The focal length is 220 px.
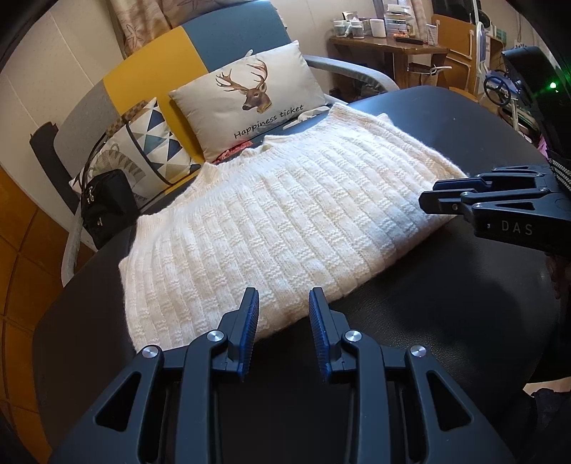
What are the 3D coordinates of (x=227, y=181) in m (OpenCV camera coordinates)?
(-0.079, -0.078, 0.299)

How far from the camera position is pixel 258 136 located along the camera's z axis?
74.4 cm

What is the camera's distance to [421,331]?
6.15 inches

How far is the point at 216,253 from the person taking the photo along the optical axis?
22.1 centimetres

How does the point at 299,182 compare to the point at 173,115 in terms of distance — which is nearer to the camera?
the point at 299,182

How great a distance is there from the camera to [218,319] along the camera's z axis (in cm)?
18.7

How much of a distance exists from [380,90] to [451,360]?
675 mm

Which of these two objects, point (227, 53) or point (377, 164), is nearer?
point (377, 164)

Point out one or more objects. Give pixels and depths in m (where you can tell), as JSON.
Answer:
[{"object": "black bag", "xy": [107, 207], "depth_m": 0.571}, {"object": "black leather-like table", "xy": [446, 303], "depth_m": 0.160}, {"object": "deer cushion", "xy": [250, 104], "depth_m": 0.650}, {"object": "cluttered wooden desk", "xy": [389, 46]}, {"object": "cream knitted sweater", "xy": [286, 214], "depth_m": 0.228}]

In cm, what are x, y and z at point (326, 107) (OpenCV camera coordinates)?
(17.1, -49.8, 73.3)

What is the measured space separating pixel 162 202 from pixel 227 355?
38.5cm

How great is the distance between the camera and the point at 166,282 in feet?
0.712

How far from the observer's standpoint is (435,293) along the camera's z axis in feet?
0.557

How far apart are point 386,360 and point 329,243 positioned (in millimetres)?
140

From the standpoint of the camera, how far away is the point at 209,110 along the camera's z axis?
631mm

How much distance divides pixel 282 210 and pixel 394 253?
0.124 metres

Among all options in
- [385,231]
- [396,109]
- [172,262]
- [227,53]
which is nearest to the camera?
[385,231]

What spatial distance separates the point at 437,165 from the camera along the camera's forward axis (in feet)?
0.695
